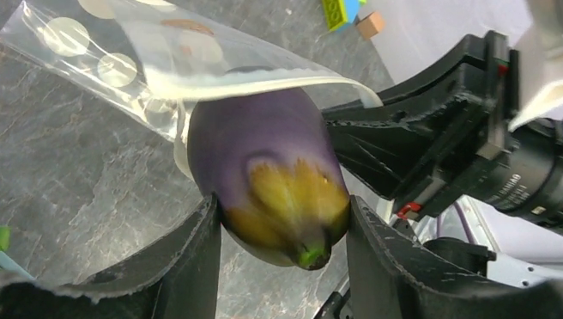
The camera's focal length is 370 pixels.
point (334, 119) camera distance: 23.2 cm
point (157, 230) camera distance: 35.1 cm
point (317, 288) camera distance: 45.0 cm
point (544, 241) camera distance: 67.6 cm
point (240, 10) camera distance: 46.6 cm
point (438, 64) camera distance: 20.0 cm
